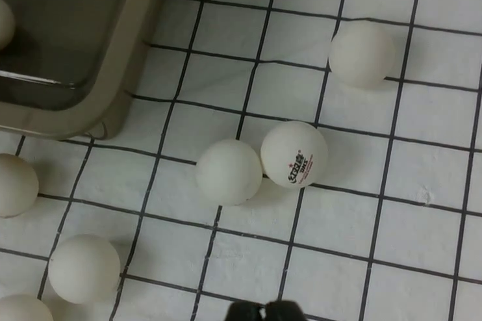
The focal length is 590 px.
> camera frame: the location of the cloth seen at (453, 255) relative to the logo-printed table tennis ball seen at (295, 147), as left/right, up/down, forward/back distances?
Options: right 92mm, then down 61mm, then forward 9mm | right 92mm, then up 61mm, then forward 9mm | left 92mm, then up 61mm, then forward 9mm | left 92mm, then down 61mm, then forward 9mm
right 92mm, then down 61mm, then forward 9mm
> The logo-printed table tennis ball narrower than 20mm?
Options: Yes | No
No
